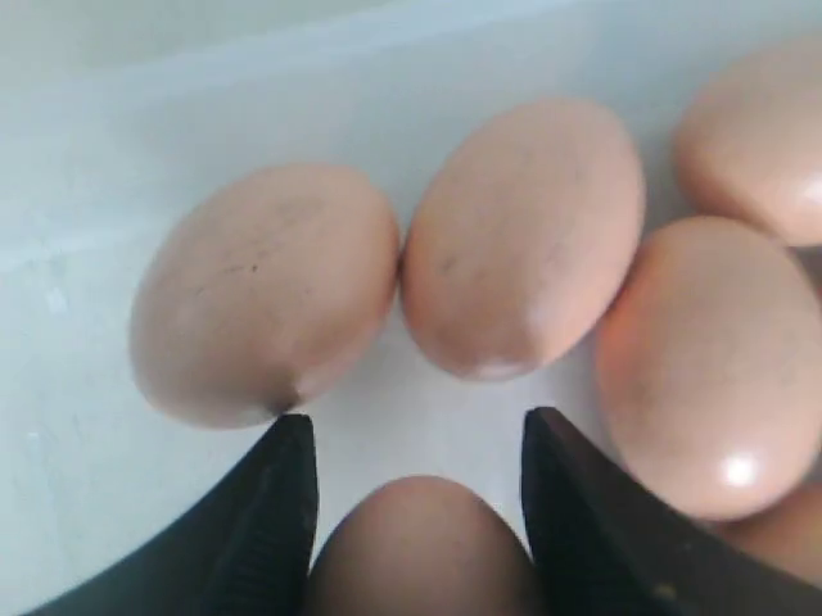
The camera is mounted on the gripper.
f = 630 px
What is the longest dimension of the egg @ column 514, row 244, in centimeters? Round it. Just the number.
6
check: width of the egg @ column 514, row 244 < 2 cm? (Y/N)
N.
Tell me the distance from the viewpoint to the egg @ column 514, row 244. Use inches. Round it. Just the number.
4
